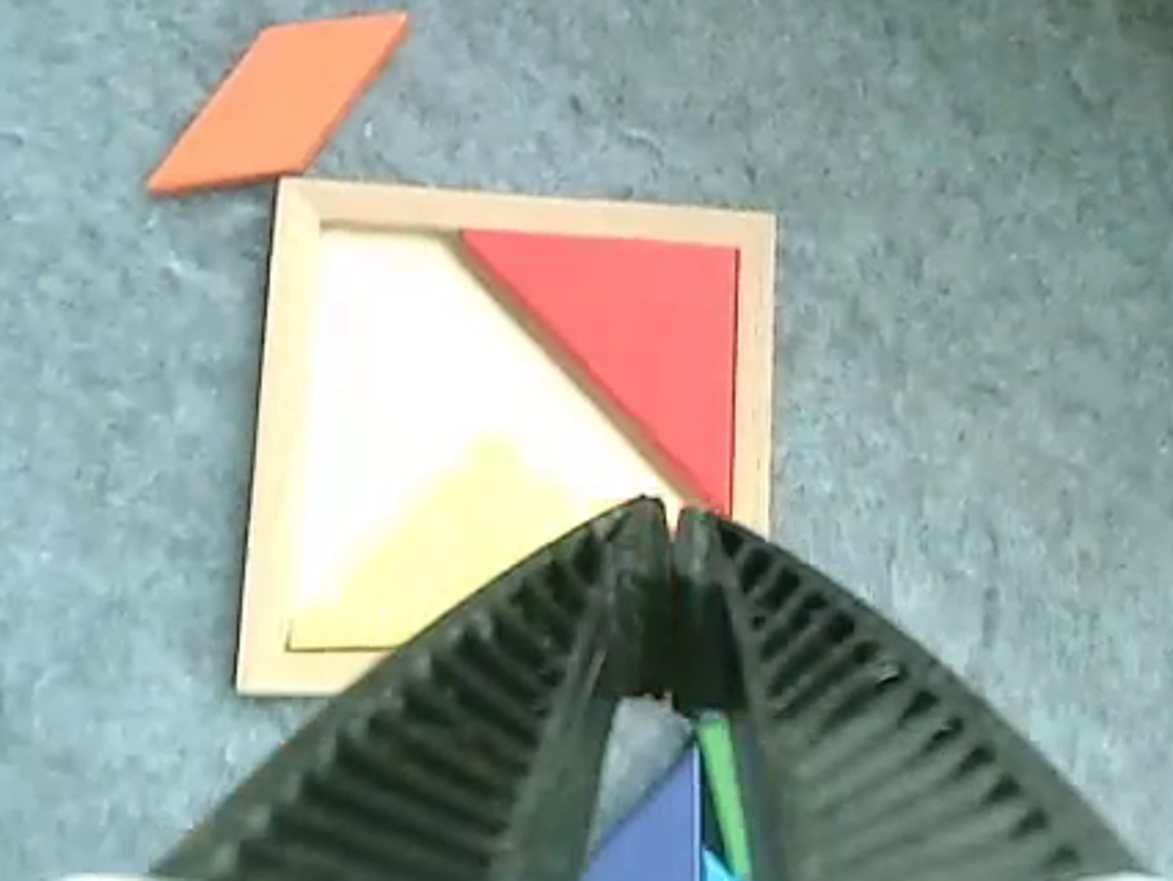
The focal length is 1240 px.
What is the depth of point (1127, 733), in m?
0.323
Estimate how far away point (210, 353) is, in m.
0.295
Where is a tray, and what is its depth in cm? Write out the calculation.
Position in the image: (262, 439)
Opposite edges: (257, 435), (770, 472)
Size in pixels = √((770 − 257)² + (472 − 435)²) = 514 px
Actual size ≈ 12.2 cm
Distance from the camera = focal length × actual size ÷ size in pixels = 1240 × 12.2 ÷ 514 = 29.4 cm
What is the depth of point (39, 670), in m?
0.273
